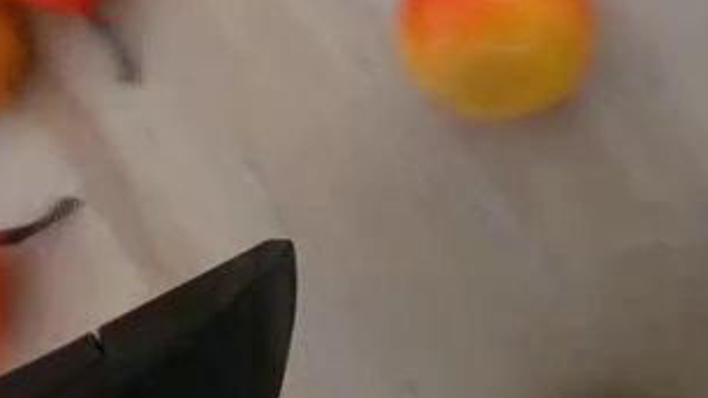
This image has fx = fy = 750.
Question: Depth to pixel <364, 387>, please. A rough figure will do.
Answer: Looks like 148 millimeters.

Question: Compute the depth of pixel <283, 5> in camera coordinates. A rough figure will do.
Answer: 142 millimeters, roughly.

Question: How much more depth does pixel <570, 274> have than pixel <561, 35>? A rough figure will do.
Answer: Around 28 millimeters, I think.

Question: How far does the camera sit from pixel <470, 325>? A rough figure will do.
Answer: That's 140 millimeters.

